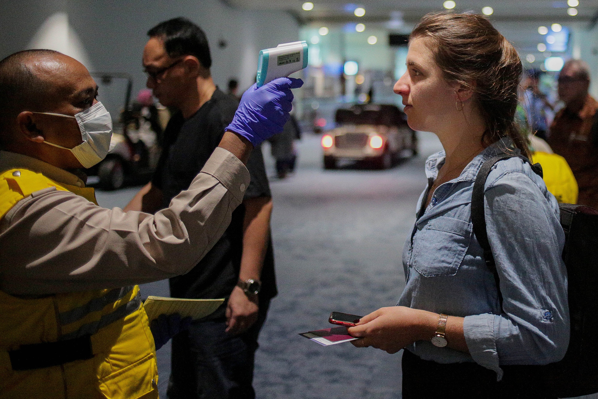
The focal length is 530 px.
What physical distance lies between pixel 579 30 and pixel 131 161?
67.4 ft

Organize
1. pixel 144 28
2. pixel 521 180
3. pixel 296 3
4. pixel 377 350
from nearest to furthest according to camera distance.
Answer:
1. pixel 521 180
2. pixel 377 350
3. pixel 144 28
4. pixel 296 3

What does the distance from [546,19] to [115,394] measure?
20.5 meters

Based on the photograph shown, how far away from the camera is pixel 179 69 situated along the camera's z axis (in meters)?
2.13

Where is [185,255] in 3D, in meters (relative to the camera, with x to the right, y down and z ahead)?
(-0.24, 0.12, 1.11)

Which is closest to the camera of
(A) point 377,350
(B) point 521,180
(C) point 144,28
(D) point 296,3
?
(B) point 521,180

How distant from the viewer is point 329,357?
11.2 ft

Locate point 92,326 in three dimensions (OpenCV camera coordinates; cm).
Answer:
(-46, 28, 119)

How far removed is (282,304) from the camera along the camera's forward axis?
4238 millimetres

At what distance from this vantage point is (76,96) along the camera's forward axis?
1.21 meters

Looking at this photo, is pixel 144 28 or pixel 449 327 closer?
pixel 449 327

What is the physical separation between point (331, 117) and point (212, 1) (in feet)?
48.0

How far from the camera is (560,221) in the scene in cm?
128

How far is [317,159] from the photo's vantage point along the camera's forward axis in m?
14.5

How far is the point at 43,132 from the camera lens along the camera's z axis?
1.18 m

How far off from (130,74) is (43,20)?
516 centimetres

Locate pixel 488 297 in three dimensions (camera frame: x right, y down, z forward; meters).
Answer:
(0.44, 0.23, 1.24)

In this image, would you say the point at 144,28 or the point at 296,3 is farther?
the point at 296,3

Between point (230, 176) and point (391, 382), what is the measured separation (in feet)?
7.52

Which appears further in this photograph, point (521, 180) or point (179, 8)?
point (179, 8)

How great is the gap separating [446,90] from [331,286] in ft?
11.3

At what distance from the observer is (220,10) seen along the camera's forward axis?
1369 cm

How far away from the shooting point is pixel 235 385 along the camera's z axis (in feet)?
6.37
